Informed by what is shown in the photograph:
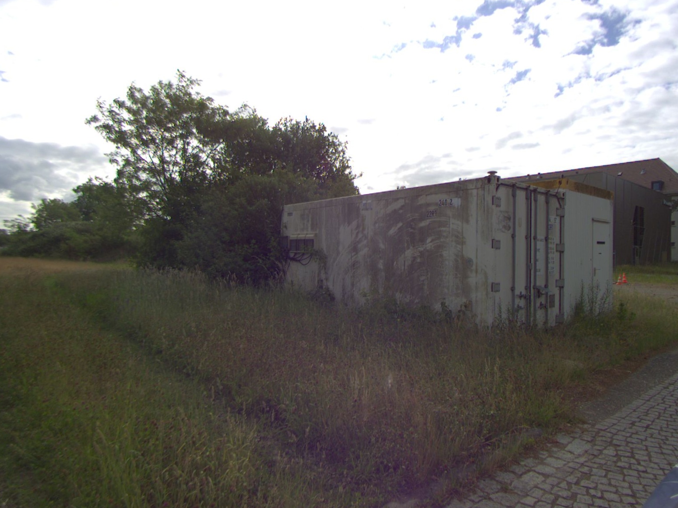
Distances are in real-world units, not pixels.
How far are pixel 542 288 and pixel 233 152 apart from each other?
40.9 feet

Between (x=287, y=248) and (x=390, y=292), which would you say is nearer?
(x=390, y=292)

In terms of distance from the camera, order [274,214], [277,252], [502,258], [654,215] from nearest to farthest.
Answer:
1. [502,258]
2. [277,252]
3. [274,214]
4. [654,215]

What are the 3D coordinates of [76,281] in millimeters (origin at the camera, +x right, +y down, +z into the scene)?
(-7116, 717, 11851)

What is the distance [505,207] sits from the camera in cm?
685

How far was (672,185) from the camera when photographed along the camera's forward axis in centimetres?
7420

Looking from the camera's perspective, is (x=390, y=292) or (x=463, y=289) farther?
(x=390, y=292)

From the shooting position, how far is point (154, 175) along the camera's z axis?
15.3 meters

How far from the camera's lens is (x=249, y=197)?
1283 cm

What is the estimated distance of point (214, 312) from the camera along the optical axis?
8.08 meters

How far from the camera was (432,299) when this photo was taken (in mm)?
7521

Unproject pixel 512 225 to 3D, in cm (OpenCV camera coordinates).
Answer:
(275, -44, 698)

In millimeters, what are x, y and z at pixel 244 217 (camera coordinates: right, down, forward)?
(-2675, -987, 12377)

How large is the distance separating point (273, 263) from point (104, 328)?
4248 millimetres

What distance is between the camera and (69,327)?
245 inches

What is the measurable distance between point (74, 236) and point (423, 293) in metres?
44.5

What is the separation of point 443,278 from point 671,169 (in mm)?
91030

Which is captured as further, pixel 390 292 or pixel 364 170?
pixel 364 170

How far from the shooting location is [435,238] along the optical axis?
24.5ft

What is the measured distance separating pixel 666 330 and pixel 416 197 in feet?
16.2

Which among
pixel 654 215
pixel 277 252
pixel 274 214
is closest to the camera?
pixel 277 252

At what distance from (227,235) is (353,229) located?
11.3 ft

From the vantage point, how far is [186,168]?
1361 cm
